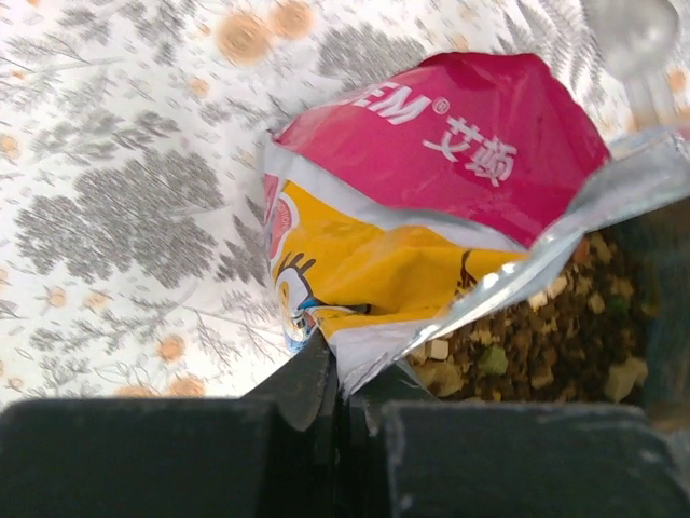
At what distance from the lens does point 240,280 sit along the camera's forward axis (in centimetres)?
37.3

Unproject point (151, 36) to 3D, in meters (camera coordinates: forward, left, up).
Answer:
(0.354, 0.147, 0.169)

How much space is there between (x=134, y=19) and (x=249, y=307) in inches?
9.28

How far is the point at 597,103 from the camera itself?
0.411m

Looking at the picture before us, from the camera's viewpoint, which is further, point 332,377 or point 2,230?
point 2,230

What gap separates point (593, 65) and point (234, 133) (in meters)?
0.321

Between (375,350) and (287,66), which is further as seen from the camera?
(287,66)

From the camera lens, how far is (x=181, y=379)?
1.212ft

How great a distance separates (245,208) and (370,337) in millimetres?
277

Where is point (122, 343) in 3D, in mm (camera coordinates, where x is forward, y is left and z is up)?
(362, 174, -66)

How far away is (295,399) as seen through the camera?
3.12 inches

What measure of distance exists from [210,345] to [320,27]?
0.885 ft

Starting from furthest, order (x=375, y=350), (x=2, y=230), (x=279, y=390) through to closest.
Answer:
1. (x=2, y=230)
2. (x=375, y=350)
3. (x=279, y=390)

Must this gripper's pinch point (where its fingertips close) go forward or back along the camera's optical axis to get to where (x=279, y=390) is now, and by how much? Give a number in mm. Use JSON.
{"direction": "back", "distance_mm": 65}

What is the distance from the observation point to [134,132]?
35.5 centimetres

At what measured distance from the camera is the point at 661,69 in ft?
1.377

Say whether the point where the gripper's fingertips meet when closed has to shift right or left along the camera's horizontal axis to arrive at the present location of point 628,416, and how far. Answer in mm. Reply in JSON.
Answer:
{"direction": "right", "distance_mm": 21}

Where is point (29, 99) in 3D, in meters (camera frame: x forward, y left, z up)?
(0.343, 0.233, 0.118)

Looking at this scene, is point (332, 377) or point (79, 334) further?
point (79, 334)

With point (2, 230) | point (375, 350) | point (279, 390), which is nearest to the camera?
point (279, 390)

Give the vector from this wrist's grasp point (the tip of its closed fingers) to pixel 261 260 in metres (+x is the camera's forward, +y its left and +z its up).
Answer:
(0.225, 0.067, 0.019)

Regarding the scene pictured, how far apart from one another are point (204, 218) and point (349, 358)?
0.293 meters

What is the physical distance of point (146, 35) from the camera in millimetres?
353

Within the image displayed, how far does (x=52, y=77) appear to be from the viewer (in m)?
0.345

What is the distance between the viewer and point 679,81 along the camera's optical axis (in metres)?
0.423

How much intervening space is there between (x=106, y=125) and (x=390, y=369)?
1.124ft

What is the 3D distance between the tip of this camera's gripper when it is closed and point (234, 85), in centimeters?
28.0
